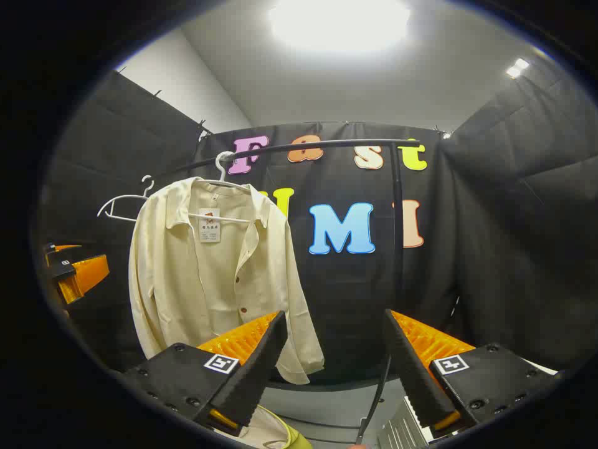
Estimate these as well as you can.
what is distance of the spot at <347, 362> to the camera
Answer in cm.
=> About 88.6 cm
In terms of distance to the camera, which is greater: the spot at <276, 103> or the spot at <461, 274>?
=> The spot at <276, 103>
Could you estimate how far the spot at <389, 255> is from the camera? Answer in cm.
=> About 95.1 cm
